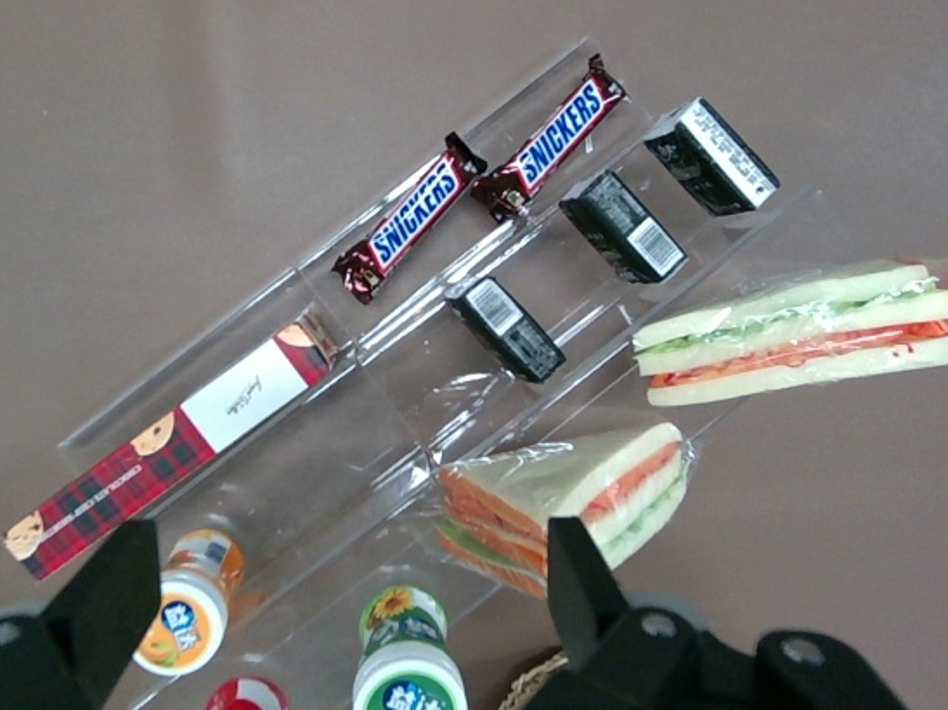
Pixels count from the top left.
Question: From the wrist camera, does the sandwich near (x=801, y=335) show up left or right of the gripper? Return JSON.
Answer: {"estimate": "right"}

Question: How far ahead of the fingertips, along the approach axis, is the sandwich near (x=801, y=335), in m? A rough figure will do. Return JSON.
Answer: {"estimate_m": 0.18}

